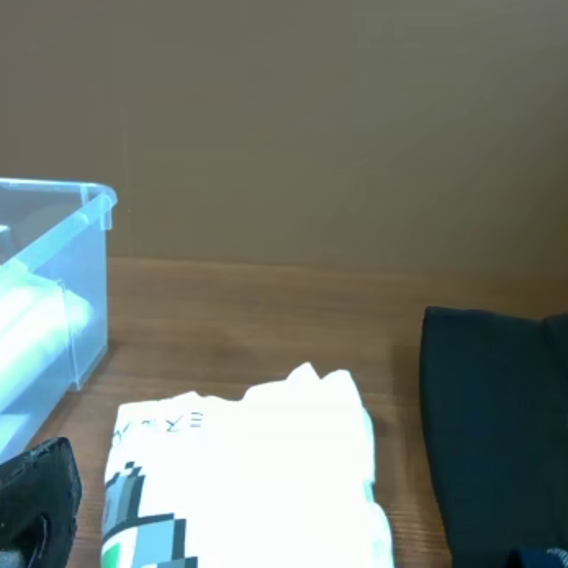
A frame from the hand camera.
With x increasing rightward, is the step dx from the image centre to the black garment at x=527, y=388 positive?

Yes.

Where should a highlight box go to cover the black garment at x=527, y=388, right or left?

Right.

